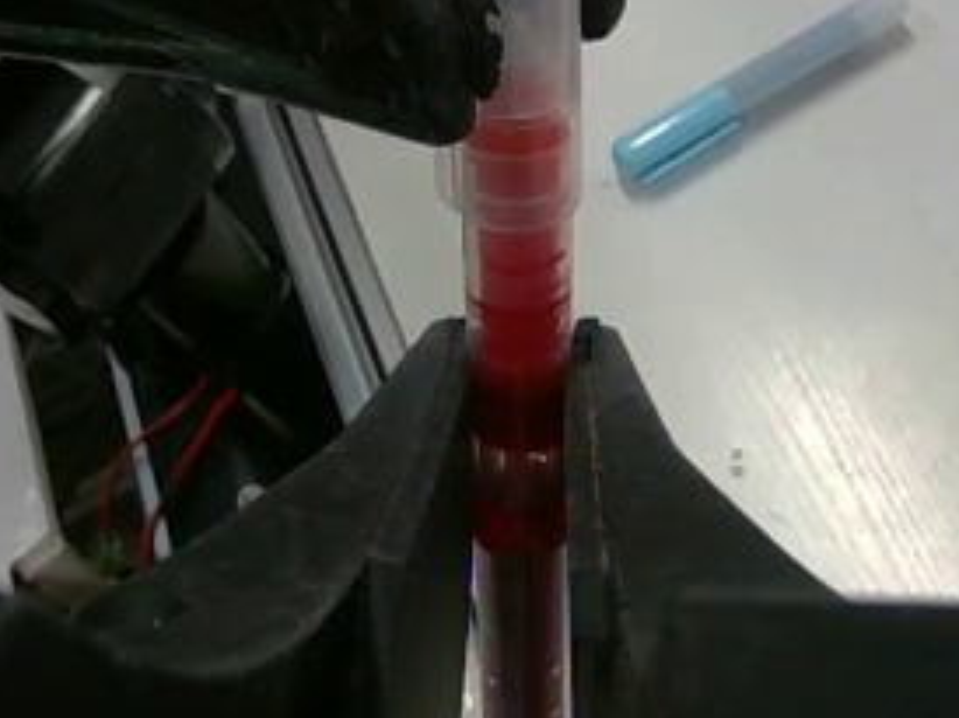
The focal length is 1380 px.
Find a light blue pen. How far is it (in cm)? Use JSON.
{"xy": [705, 120], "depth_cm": 48.0}
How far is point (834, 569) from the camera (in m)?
0.402
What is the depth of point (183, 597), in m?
0.077
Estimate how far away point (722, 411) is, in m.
0.438
